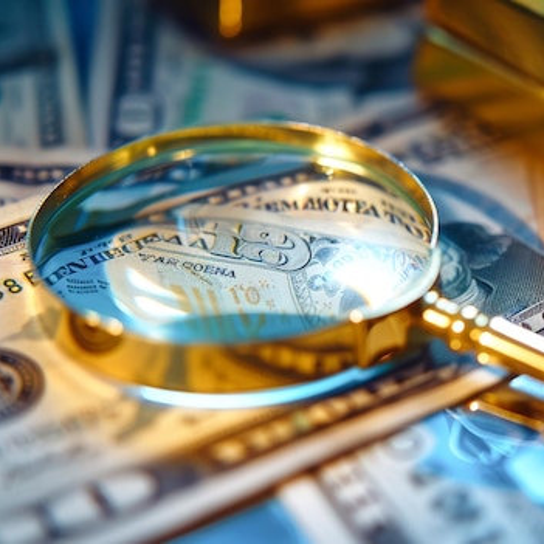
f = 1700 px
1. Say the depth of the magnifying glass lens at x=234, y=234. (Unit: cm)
33.2
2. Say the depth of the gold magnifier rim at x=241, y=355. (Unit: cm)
28.8
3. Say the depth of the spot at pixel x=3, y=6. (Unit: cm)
41.6
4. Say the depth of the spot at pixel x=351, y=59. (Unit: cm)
41.0
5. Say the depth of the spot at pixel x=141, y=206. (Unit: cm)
33.7
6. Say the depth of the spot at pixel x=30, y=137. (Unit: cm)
37.3
